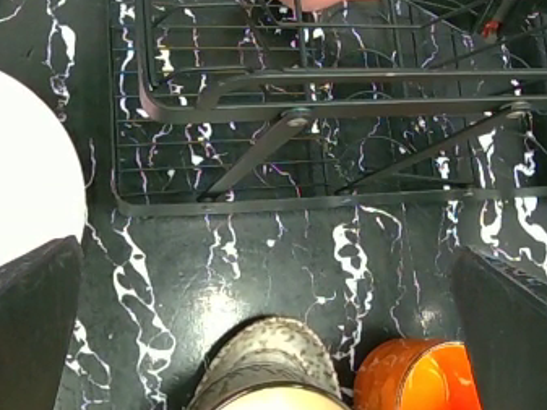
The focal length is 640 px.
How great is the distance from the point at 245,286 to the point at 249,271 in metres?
0.011

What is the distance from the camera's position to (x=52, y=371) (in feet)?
0.425

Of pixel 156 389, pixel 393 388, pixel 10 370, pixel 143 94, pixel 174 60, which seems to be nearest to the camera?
pixel 10 370

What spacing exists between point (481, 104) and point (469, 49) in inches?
12.65

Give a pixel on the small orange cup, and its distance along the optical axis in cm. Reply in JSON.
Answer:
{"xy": [430, 404], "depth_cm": 47.3}

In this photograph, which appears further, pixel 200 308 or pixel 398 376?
pixel 200 308

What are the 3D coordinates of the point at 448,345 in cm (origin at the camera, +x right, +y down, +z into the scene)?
(11.4, 9.2, 41.4)

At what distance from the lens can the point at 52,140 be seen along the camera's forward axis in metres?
0.423

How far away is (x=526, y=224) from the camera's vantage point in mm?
537

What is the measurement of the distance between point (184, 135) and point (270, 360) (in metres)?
0.174

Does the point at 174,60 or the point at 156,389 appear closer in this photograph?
the point at 156,389

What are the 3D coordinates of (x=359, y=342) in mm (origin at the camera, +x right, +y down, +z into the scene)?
(65, 104, 484)

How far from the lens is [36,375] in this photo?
0.120 meters

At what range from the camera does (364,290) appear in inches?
19.31

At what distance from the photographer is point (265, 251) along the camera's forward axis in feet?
1.557

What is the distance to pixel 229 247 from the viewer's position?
1.536 feet

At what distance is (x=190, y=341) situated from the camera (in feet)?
1.481

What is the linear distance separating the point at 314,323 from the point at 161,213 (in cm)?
14.3
